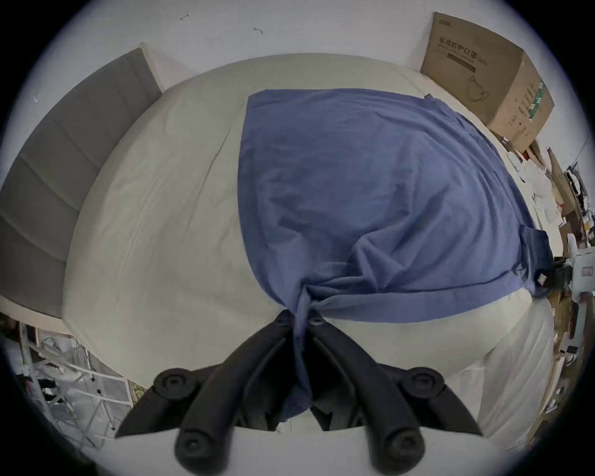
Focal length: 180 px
quick check: the point at column 162, row 317 or the point at column 247, row 156 closer to cam?
Answer:
the point at column 162, row 317
How far is the point at column 205, row 102 from me, looking through this camera?
Answer:
~13.0in
For this image, determine the depth of the point at column 176, row 315.
Answer:
~6.1in
